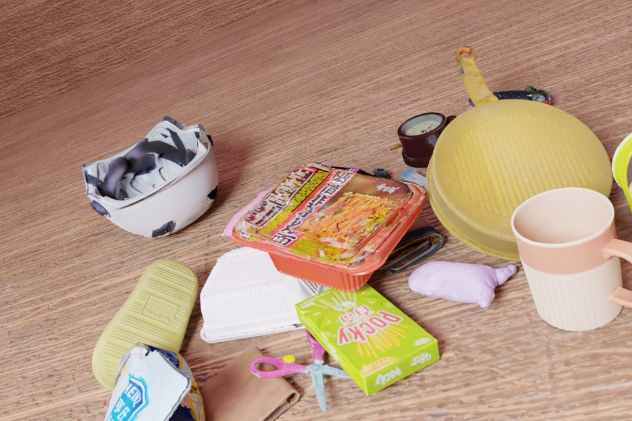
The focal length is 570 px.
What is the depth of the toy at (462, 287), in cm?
60.8
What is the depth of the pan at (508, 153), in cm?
69.1
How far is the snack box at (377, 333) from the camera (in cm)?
59.7
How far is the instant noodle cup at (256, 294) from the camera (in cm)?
72.5
